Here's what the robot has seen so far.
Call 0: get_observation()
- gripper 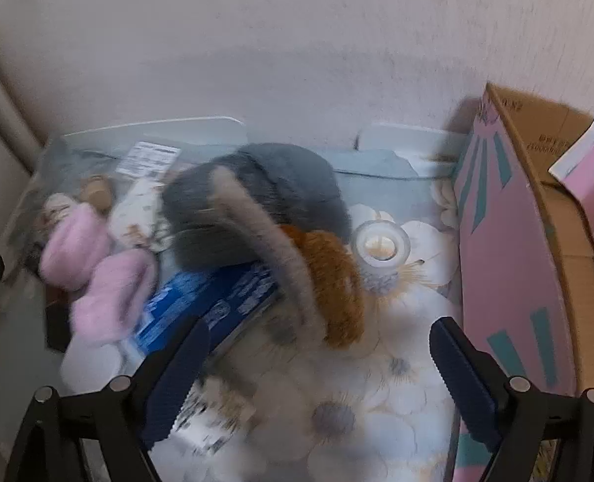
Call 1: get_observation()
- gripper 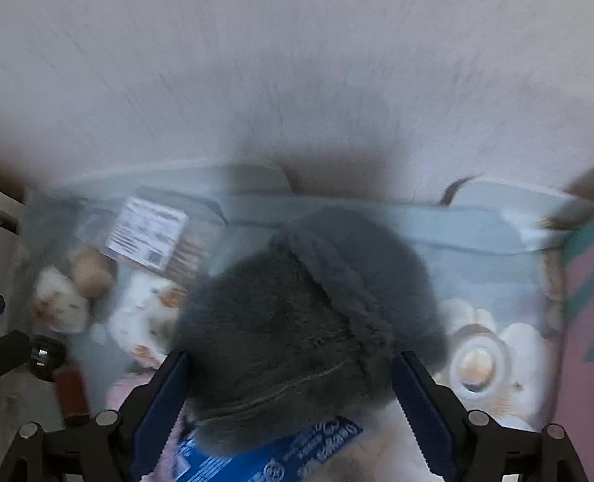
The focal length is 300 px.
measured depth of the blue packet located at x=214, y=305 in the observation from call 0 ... 17.9 cm.
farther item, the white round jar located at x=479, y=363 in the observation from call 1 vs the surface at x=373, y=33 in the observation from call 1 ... The white round jar located at x=479, y=363 in the observation from call 1.
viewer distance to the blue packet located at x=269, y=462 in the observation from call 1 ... 11.4 cm.
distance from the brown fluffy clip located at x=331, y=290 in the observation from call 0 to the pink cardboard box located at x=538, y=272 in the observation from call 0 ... 10.2 cm.
